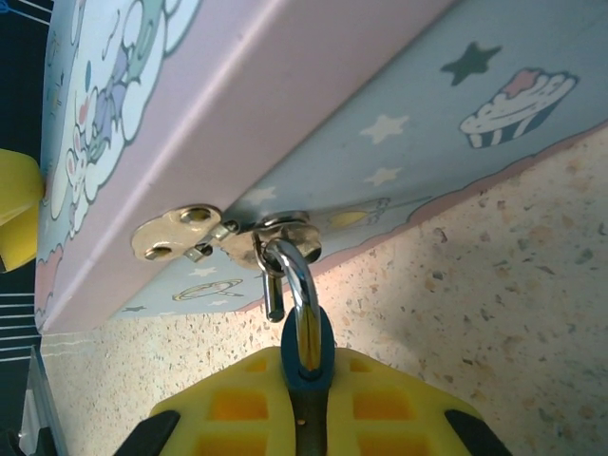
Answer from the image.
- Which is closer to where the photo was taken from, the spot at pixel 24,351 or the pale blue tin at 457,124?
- I'd say the pale blue tin at 457,124.
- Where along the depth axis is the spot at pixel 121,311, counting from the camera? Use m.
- 0.103 m, roughly.
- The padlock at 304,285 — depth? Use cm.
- It's roughly 7.1 cm from the lens.
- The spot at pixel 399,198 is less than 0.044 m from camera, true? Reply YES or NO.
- NO.
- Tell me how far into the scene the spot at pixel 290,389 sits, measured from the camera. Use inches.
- About 2.8 in from the camera.
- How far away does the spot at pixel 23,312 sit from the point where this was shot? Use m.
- The spot at pixel 23,312 sits about 0.607 m away.
